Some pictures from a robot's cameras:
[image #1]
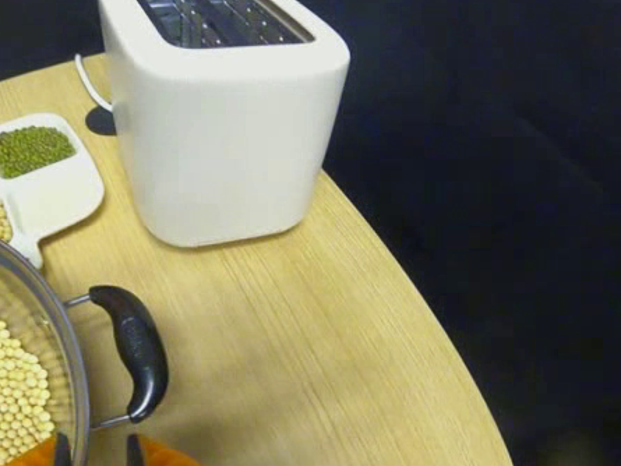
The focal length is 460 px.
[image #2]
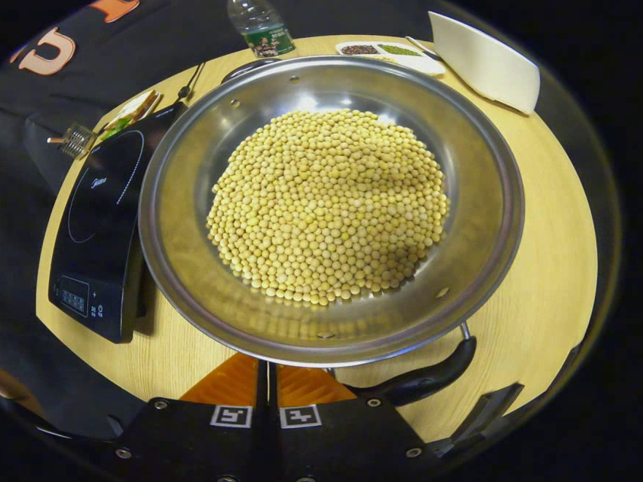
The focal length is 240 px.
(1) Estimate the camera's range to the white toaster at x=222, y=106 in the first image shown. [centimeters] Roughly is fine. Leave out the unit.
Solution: 21
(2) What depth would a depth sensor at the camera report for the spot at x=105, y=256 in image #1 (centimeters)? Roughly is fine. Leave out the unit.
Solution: 28
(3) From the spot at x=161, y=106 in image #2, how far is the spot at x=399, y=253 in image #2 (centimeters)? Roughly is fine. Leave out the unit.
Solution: 51
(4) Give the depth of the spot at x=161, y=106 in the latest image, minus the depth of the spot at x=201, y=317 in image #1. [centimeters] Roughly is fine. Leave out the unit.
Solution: 5
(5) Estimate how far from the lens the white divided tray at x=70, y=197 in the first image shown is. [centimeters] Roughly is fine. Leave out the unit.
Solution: 30
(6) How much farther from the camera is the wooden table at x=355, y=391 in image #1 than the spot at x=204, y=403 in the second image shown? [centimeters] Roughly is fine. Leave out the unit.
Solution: 21
